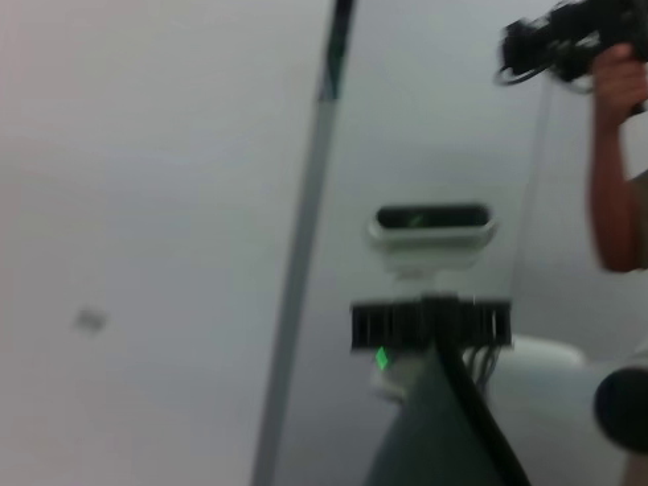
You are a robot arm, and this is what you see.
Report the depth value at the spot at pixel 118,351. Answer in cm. It's 87.4 cm away.
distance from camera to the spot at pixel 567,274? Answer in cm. It's about 160.5 cm away.
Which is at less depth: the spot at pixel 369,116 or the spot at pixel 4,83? It looks like the spot at pixel 4,83 is nearer.
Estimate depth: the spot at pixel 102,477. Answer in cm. Depth: 86.3 cm.
